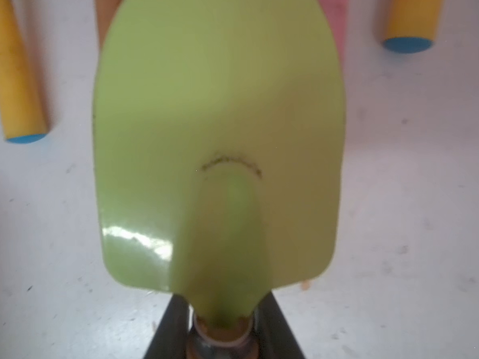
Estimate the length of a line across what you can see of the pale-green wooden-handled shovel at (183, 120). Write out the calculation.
Physical size ≈ 7.5 cm
Endpoints: (93, 120), (345, 120)
Apparent size = 345 - 93 = 252 px
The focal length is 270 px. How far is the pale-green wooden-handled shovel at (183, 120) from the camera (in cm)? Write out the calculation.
Distance = focal length × physical size / apparent size = 270 × 7.5 / 252 = 8.0 cm
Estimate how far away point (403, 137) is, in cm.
17.1
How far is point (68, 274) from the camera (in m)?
0.202
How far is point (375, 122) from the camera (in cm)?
17.4
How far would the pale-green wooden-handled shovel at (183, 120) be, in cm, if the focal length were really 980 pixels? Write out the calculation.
Distance = focal length × physical size / apparent size = 980 × 7.5 / 252 = 29.2 cm
